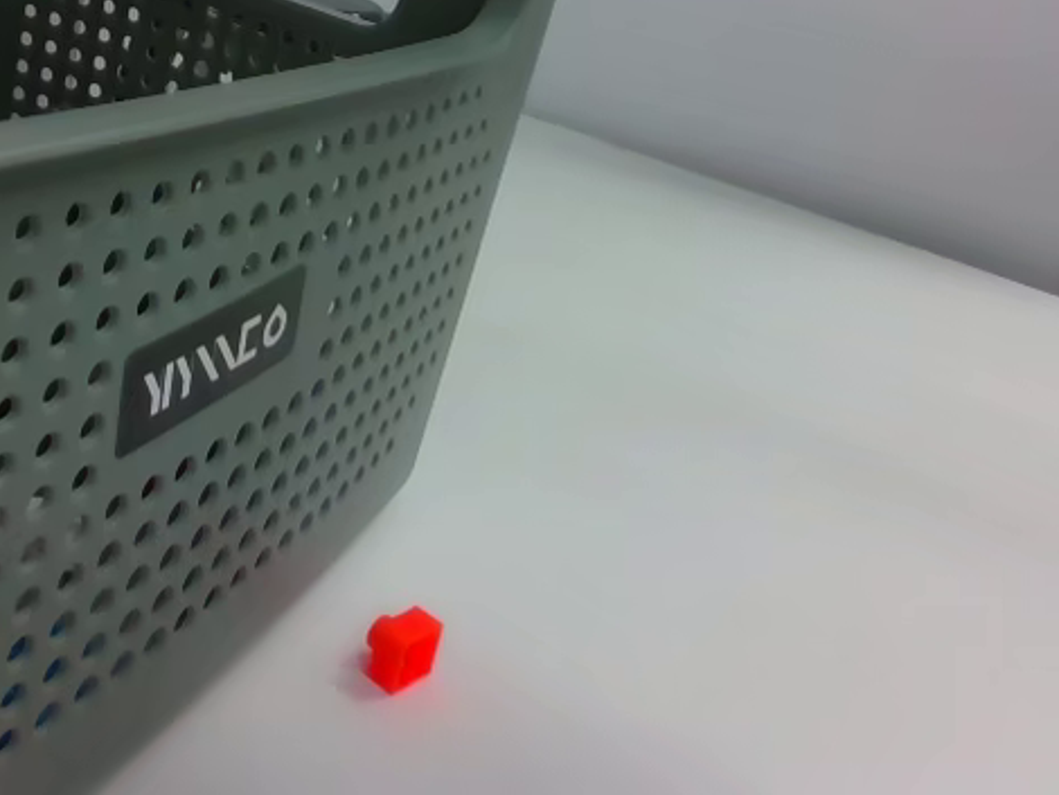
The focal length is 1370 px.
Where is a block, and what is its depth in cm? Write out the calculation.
Position in the image: (404, 647)
Edges: (404, 611), (404, 690)
Span in pixels = 690 - 611 = 79 px
Real span: about 1.9 cm
Depth = focal length * real span / span in pixels = 1370 * 1.9 / 79 = 32.9 cm
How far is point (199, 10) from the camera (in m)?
0.46
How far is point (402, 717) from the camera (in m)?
0.33
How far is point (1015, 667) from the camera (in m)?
0.41
